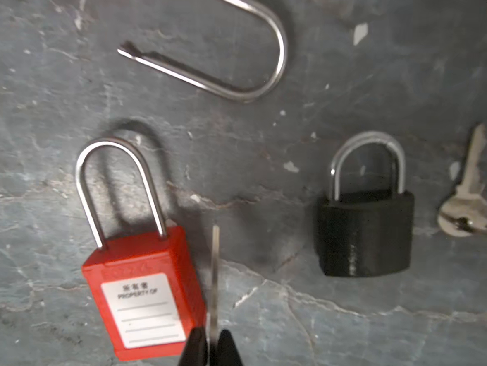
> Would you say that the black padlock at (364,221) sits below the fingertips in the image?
No
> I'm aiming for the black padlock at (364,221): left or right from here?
right
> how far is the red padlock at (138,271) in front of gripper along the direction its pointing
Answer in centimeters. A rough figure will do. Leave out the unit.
2
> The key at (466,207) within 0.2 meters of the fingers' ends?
Yes
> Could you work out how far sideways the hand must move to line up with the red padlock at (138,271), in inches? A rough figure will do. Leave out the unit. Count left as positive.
1
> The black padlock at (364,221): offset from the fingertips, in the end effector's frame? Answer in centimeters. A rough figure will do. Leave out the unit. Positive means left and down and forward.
(-6, -3, 2)
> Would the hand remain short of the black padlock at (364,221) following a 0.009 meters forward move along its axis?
Yes
